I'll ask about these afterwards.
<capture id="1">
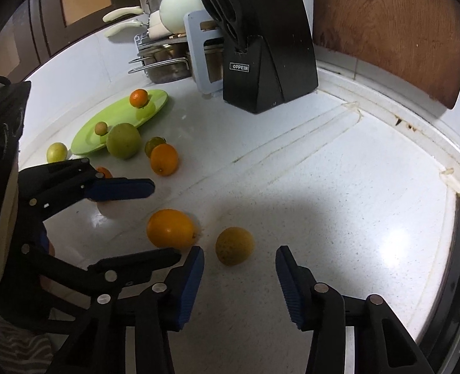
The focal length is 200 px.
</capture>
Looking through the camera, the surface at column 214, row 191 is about one hundred eighty-six millimetres away.
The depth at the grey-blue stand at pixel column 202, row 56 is two hundred sixty-six millimetres.
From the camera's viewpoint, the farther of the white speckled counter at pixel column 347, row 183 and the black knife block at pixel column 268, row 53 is the black knife block.
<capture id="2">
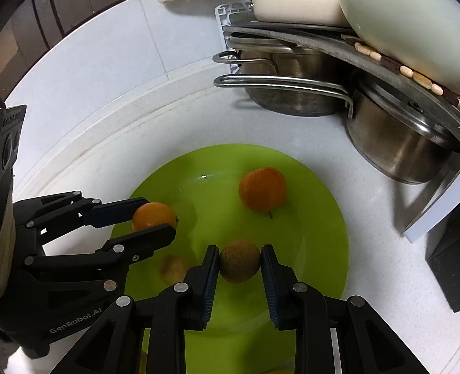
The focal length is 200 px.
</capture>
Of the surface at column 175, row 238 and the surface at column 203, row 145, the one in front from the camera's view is the surface at column 175, row 238.
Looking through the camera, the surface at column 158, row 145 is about two hundred seventy-eight millimetres away.
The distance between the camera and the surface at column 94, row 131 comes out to three hundred twenty-two millimetres.
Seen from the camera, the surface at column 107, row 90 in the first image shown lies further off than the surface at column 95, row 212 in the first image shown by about three hundred four millimetres.
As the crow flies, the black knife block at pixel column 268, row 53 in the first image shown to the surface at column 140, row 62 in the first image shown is five hundred thirty-five millimetres.
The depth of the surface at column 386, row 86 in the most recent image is one hundred twenty-one millimetres.
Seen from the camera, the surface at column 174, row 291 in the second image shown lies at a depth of seventy-two millimetres.
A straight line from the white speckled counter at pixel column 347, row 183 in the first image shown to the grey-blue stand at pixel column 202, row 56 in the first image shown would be two hundred eighty-four millimetres long.
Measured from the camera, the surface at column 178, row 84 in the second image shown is three hundred thirty-five millimetres away.
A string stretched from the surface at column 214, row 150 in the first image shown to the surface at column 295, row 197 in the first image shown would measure one hundred ten millimetres.
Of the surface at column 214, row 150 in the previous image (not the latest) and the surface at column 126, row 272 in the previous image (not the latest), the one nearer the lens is the surface at column 126, row 272 in the previous image (not the latest).
